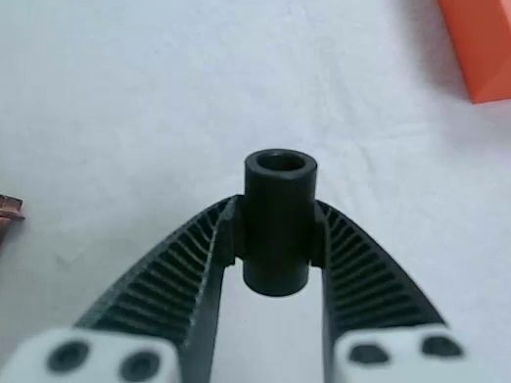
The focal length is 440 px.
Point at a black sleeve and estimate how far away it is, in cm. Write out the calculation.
Position in the image: (279, 230)
Edges: (280, 149), (280, 296)
Apparent size = 296 − 149 = 147 px
Physical size ≈ 4.5 cm
Distance = focal length × physical size ÷ apparent size = 440 × 4.5 ÷ 147 = 13.5 cm
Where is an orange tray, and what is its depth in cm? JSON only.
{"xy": [479, 21], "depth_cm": 20.8}
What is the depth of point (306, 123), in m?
0.22
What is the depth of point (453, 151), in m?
0.22
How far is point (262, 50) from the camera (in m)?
0.24
